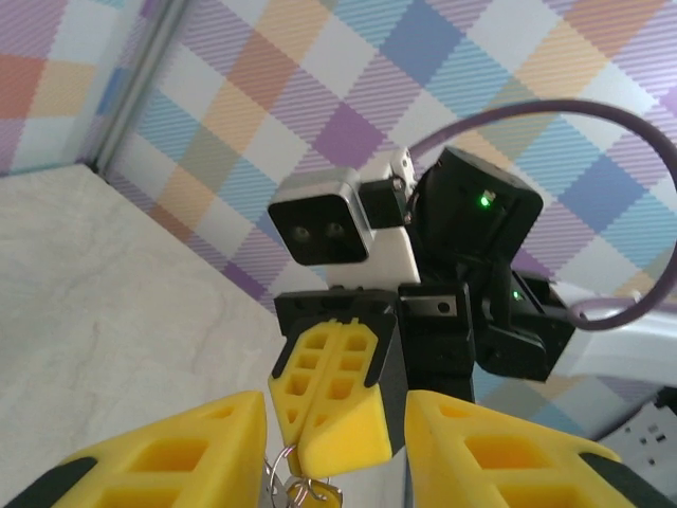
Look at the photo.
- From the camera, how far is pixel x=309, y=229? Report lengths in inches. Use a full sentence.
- Pixel x=309, y=229 appears at a camera distance of 7.8 in.
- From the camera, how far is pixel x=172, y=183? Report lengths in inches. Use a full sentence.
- Pixel x=172, y=183 appears at a camera distance of 29.8 in.
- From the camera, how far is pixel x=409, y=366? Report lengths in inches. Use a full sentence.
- Pixel x=409, y=366 appears at a camera distance of 8.3 in.
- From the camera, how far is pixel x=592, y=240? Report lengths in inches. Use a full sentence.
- Pixel x=592, y=240 appears at a camera distance of 25.3 in.
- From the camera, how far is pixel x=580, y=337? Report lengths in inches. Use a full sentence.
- Pixel x=580, y=337 appears at a camera distance of 11.4 in.
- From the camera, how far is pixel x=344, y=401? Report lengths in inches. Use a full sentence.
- Pixel x=344, y=401 appears at a camera distance of 6.3 in.
